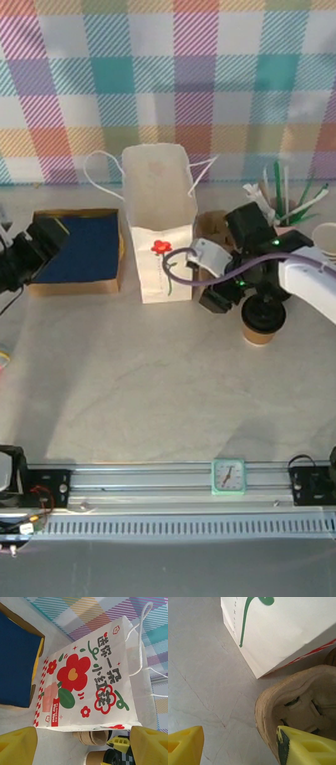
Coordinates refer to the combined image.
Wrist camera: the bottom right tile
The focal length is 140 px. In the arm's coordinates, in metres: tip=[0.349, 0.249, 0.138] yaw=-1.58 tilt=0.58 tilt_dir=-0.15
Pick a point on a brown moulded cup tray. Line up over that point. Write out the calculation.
Brown moulded cup tray: at (267, 709)
Spot straight below the gripper: (232, 713)
Gap right in the picture ≈ 0.029 m
Gap up in the picture ≈ 0.013 m
Picture right, in the arm's axes = (cos(yaw), sin(yaw)) = (cos(-1.58), sin(-1.58)) = (-0.009, -1.000)
Picture up, in the arm's axes = (-sin(yaw), cos(yaw)) = (1.000, -0.009)
Move = gap right × picture right + gap up × picture up = 0.029 × (-0.009, -1.000) + 0.013 × (1.000, -0.009) = (0.013, -0.029) m
Goal = tip + move = (0.349, 0.249) + (0.013, -0.029) = (0.362, 0.220) m
Distance to move = √(0.013² + (-0.029)²) = 0.032 m
Lined up to begin with (within 0.02 m)? 0.032 ≥ 0.02, so no
